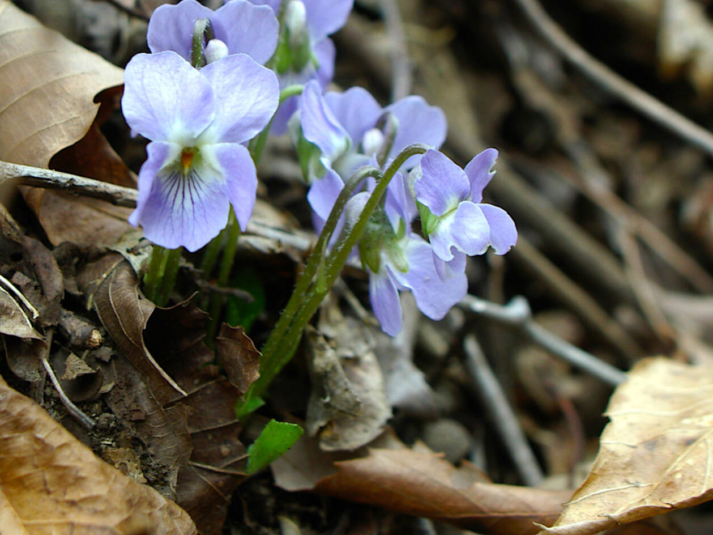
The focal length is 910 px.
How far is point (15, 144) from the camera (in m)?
0.116
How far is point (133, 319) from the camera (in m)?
0.109
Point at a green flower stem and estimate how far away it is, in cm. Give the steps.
Location: (322, 275)
Edges: (239, 414), (415, 144)
Apparent size = √((415 − 239)² + (414 − 144)²) = 322 px
Physical size ≈ 4.0 cm
Depth = focal length × physical size ÷ apparent size = 910 × 4.0 ÷ 322 = 11.3 cm
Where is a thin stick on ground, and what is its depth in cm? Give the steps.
Location: (501, 413)
Edges: (465, 336), (537, 485)
Apparent size = √((537 − 465)² + (485 − 336)²) = 165 px
Physical size ≈ 2.8 cm
Depth = focal length × physical size ÷ apparent size = 910 × 2.8 ÷ 165 = 15.4 cm
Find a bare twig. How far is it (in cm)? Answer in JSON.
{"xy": [28, 174], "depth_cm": 11.1}
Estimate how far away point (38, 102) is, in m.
0.118
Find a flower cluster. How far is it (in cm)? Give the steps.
Location: (327, 127)
Edges: (148, 32), (507, 251)
Apparent size = √((507 − 148)² + (251 − 32)²) = 421 px
Physical size ≈ 5.1 cm
Depth = focal length × physical size ÷ apparent size = 910 × 5.1 ÷ 421 = 11.0 cm
